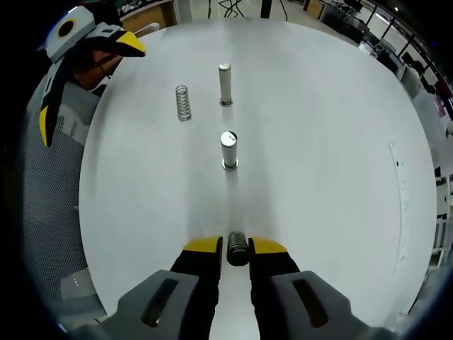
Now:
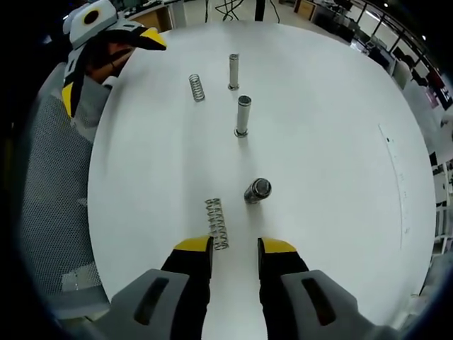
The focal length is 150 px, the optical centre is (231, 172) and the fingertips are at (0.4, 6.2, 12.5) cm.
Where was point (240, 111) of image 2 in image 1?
[225, 151]
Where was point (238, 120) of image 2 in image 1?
[225, 155]
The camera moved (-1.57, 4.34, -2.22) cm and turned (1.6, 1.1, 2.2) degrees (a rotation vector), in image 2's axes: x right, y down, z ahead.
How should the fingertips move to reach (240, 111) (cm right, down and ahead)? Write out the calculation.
Match in image 1: (225, 151)
Lens distortion: small
Without the rotation = (225, 151) rotated by (-1.6, -1.1, -2.2) degrees = (221, 156)
Shift in y = 156 - 111 = 45 px
Pixels from centre = 156 - 172 = -16 px
Depth = (focal length · move down - pixels from centre · move ahead) / shift = (150 · 4.34 - (-16) · (-2.22)) / 45 = (651 - 35.52) / 45 = 615.48 / 45 = 13.7 cm
Right of the camera ≈ 0.8 cm
Down from the camera ≈ -5.9 cm
Offset = (right, down, depth) - fingertips = (0.8, -5.9, 13.7) - (0.4, 6.2, 12.5) = (0.4, -12.1, 1.2) cm
Between the fingers? no
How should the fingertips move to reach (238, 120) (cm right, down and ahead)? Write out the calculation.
Match in image 1: (225, 155)
Lens distortion: small
Without the rotation = (225, 155) rotated by (-1.6, -1.1, -2.2) degrees = (222, 160)
Shift in y = 160 - 120 = 40 px
Pixels from centre = 160 - 172 = -12 px
Depth = (focal length · move down - pixels from centre · move ahead) / shift = (150 · 4.34 - (-12) · (-2.22)) / 40 = (651 - 26.64) / 40 = 624.36 / 40 = 15.6 cm
Right of the camera ≈ 0.7 cm
Down from the camera ≈ -5.7 cm
Offset = (right, down, depth) - fingertips = (0.7, -5.7, 15.6) - (0.4, 6.2, 12.5) = (0.3, -11.9, 3.1) cm
Between the fingers? no
